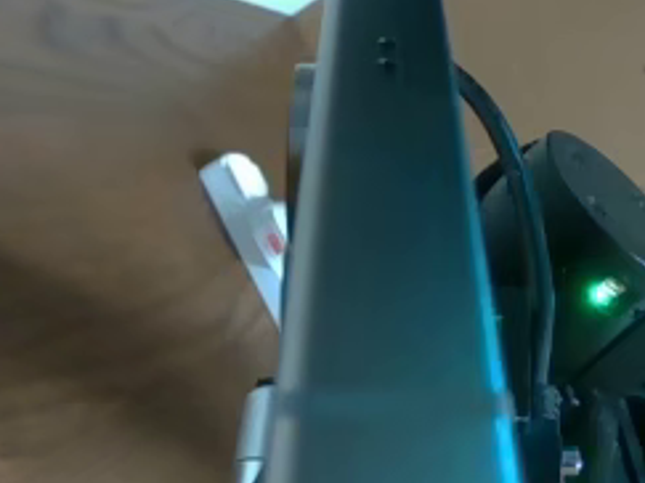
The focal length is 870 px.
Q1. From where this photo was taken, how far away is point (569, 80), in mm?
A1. ~995 mm

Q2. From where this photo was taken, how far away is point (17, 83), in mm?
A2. ~576 mm

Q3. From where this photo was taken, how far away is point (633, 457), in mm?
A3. ~288 mm

